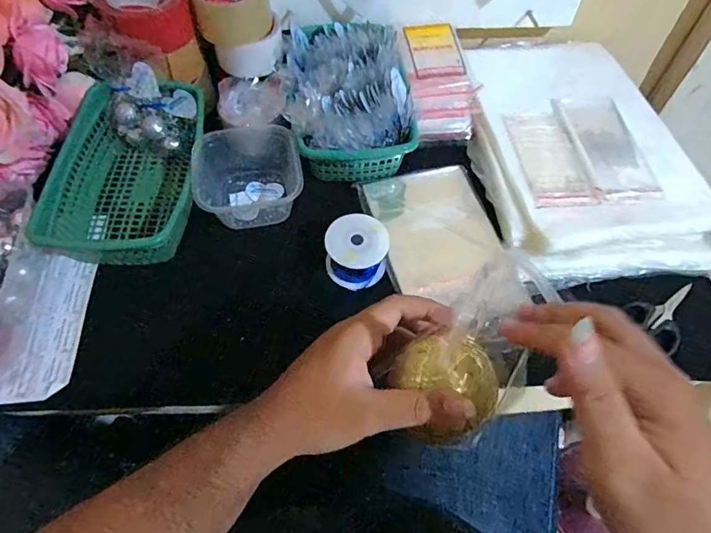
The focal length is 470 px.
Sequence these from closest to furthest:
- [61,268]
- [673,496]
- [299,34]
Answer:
[673,496], [61,268], [299,34]

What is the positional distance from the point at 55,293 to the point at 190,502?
1.074ft

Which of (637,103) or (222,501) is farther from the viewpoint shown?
(637,103)

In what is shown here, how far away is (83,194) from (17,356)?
195mm

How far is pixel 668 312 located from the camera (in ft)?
1.660

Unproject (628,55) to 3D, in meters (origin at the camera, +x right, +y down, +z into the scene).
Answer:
(0.482, -0.373, 0.809)

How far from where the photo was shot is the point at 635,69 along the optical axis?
0.815 metres

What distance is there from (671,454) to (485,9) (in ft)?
2.122

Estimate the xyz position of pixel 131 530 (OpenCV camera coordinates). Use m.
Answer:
(-0.135, 0.159, 0.287)

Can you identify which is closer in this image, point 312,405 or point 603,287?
point 312,405

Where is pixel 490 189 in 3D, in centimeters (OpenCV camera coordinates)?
(16.0, -9.1, 54.7)

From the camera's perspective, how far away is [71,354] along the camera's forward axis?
0.468 m

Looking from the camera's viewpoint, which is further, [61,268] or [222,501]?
[61,268]

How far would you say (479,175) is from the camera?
0.558 metres

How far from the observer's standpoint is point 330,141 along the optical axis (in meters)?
0.515

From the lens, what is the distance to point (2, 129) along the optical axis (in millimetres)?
472

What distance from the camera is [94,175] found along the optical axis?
1.884ft

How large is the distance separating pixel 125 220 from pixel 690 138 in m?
0.954

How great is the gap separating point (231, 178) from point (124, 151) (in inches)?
6.24

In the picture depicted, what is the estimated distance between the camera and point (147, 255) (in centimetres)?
51.5

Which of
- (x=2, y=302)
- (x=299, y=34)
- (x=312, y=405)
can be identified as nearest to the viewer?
(x=312, y=405)

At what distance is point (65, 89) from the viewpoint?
562 millimetres

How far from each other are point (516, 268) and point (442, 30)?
0.366 m
